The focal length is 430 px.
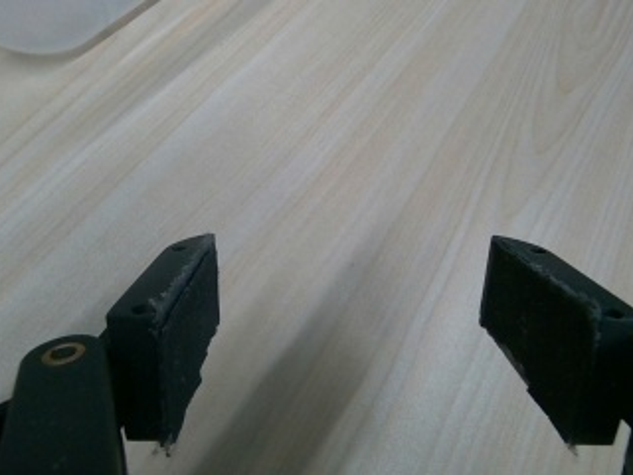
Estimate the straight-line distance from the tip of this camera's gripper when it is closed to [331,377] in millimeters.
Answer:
41

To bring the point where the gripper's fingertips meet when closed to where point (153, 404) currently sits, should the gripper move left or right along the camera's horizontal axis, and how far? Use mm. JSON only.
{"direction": "left", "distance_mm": 35}

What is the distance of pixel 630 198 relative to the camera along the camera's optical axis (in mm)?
188

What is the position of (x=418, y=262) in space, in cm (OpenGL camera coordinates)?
(3.6, -0.9, -15.4)

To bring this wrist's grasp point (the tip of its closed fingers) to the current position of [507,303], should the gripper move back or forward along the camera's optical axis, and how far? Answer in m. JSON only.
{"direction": "back", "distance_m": 0.023}

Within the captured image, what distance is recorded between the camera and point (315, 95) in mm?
170

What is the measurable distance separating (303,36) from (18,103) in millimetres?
109

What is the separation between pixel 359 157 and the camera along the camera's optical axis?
0.16 metres

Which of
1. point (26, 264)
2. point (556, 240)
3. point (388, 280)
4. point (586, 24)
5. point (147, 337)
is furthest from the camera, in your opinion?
point (586, 24)

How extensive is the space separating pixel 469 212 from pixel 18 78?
168 millimetres

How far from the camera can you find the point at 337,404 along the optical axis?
0.426ft

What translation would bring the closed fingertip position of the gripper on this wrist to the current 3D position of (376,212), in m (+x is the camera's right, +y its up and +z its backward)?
(0.013, 0.017, -0.044)

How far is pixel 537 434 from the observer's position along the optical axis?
14.0cm

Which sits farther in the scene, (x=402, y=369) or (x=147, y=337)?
(x=402, y=369)

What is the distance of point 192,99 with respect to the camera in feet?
0.52

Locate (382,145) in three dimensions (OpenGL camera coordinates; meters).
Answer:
(0.026, 0.036, -0.169)

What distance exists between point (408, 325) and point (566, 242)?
0.260 ft

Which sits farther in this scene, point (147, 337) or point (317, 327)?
point (317, 327)

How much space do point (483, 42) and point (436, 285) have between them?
12.8cm

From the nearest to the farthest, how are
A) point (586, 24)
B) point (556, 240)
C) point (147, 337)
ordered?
point (147, 337)
point (556, 240)
point (586, 24)

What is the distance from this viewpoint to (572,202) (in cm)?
18.0

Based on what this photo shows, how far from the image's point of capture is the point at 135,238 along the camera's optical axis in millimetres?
134

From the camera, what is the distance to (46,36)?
145 mm

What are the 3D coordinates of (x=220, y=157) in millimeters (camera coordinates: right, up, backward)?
(-34, 28, -151)

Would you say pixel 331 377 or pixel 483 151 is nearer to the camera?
pixel 331 377

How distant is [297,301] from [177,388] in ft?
0.23

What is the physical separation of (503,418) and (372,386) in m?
0.04
